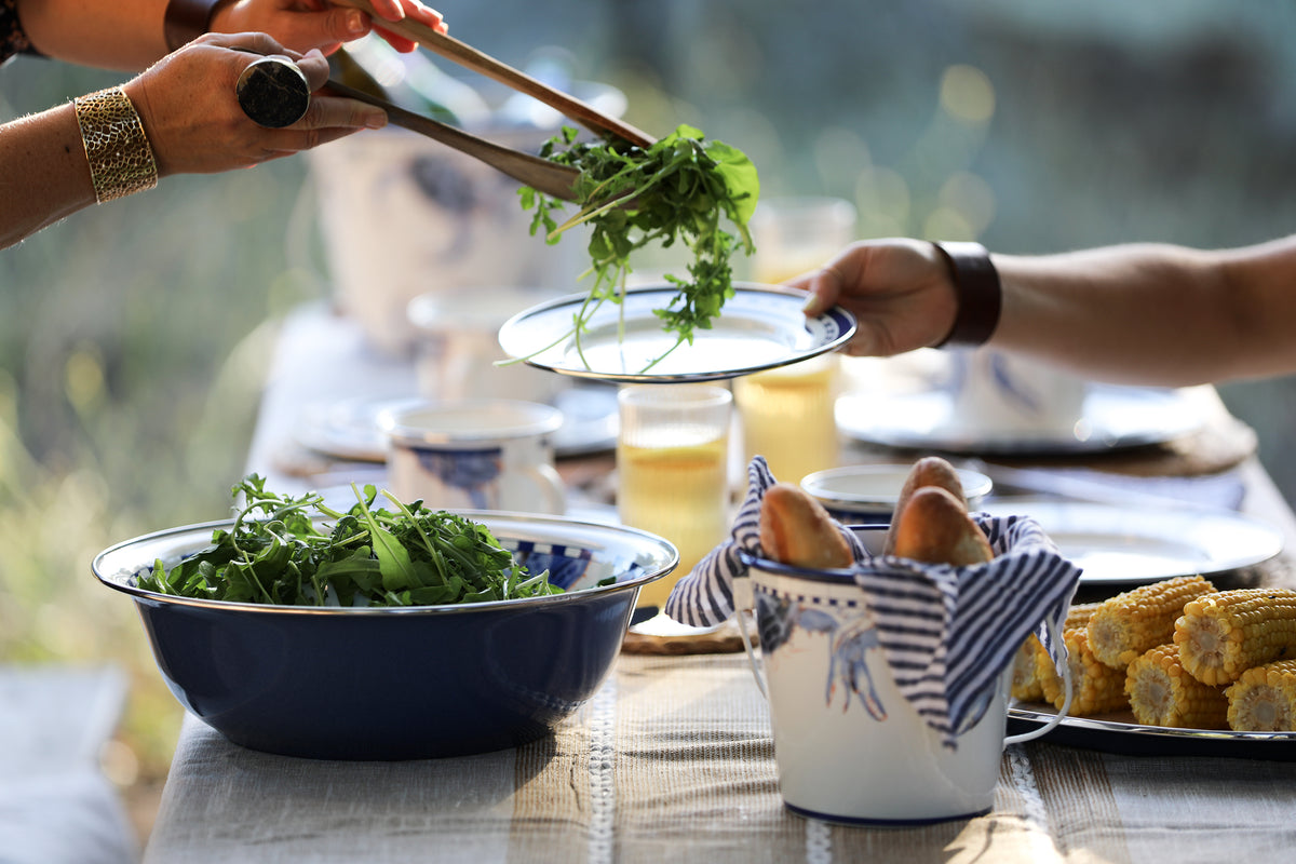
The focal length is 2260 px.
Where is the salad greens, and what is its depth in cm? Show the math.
Location: (346, 556)
Edge pixels: (156, 564), (544, 571)
Apparent size = sqrt((544 - 156)^2 + (571 - 564)^2) = 388 px
True size: about 19.0 cm
Distance = focal length * true size / apparent size = 2260 * 19.0 / 388 = 110.7 cm
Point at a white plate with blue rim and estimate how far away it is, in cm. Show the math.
Location: (1009, 440)
Edge pixels: (837, 423), (1203, 421)
Apparent size = sqrt((1203 - 837)^2 + (423 - 421)^2) = 366 px
True size: about 28.5 cm
Distance = focal length * true size / apparent size = 2260 * 28.5 / 366 = 176.0 cm
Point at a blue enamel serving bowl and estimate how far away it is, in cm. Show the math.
Location: (397, 650)
Edge pixels: (160, 666), (626, 624)
Apparent size = sqrt((626 - 160)^2 + (666 - 624)^2) = 468 px
True size: about 22.2 cm
Distance = focal length * true size / apparent size = 2260 * 22.2 / 468 = 107.2 cm
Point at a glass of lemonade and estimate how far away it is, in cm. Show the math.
Location: (674, 472)
Edge pixels: (663, 604), (674, 383)
Apparent size = sqrt((674 - 663)^2 + (604 - 383)^2) = 221 px
True size: about 13.4 cm
Distance = focal length * true size / apparent size = 2260 * 13.4 / 221 = 137.0 cm
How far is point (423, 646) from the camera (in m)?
1.055
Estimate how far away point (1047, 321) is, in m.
1.541
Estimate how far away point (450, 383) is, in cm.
168.4
